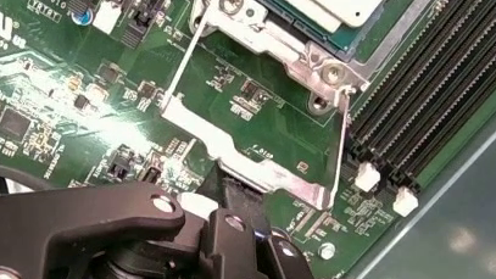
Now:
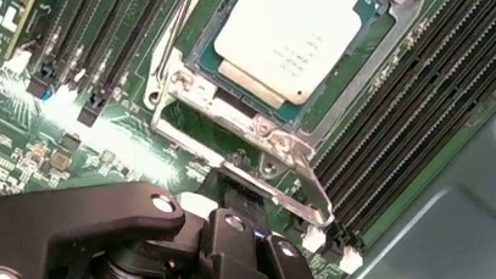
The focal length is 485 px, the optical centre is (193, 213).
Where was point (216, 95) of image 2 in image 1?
[267, 18]
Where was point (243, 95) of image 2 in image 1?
[295, 19]
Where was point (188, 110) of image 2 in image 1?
[231, 41]
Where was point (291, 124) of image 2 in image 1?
[346, 52]
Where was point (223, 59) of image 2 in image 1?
out of view
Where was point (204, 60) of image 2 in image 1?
out of view
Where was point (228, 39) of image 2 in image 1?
out of view
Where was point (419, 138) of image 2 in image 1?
[480, 68]
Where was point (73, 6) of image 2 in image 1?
out of view
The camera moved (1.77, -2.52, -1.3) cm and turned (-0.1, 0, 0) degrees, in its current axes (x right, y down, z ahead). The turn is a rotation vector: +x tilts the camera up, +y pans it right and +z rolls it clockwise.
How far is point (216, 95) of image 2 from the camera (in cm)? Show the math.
In image 1: (267, 18)
Lens distortion: small
With the camera's turn undone = (267, 18) rotated by (0.1, 0, 0) degrees = (267, 17)
Shift in y = 17 - 95 = -78 px
Pixels from centre = 17 - 213 = -196 px
Depth = (focal length * move down - pixels from centre * move ahead) / shift = (485 * (-2.52) - (-196) * (-1.3)) / (-78) = (-1222.2 - 254.8) / (-78) = -1477 / (-78) = 18.9 cm
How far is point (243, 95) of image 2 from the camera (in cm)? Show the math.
In image 1: (295, 19)
Lens distortion: small
With the camera's turn undone = (295, 19) rotated by (0.1, 0, 0) degrees = (295, 18)
Shift in y = 18 - 95 = -77 px
Pixels from centre = 18 - 213 = -195 px
Depth = (focal length * move down - pixels from centre * move ahead) / shift = (485 * (-2.52) - (-195) * (-1.3)) / (-77) = (-1222.2 - 253.5) / (-77) = -1475.7 / (-77) = 19.2 cm
